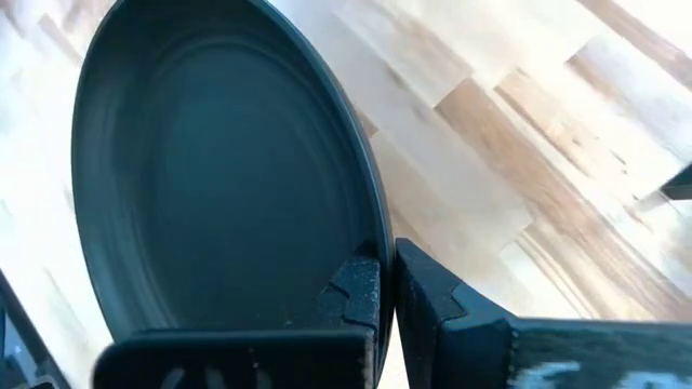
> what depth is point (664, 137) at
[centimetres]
Maybe 25.1 centimetres.
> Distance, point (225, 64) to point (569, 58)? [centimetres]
Just about 25.8 centimetres.
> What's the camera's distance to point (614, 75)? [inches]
I'd say 10.3 inches.
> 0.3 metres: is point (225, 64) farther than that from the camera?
No.
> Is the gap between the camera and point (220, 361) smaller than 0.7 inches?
No.
